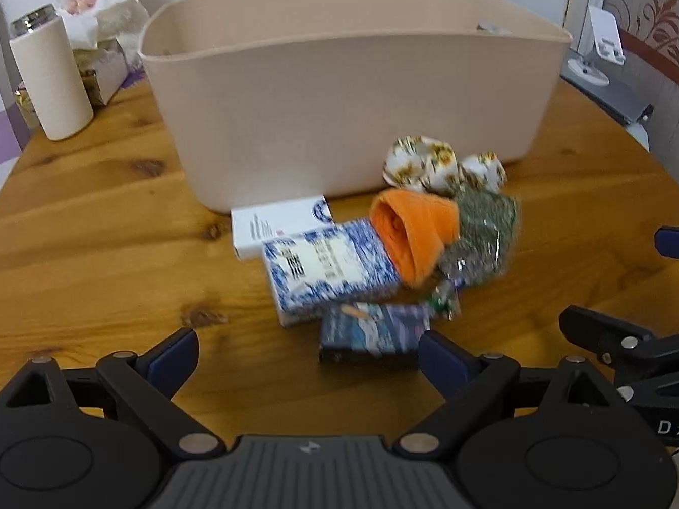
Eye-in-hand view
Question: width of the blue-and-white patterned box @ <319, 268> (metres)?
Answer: 0.06

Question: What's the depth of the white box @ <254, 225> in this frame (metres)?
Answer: 0.22

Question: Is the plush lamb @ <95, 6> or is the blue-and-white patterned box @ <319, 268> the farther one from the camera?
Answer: plush lamb

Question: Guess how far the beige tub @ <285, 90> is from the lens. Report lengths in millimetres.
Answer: 173

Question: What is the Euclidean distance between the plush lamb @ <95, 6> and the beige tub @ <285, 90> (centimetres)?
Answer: 43

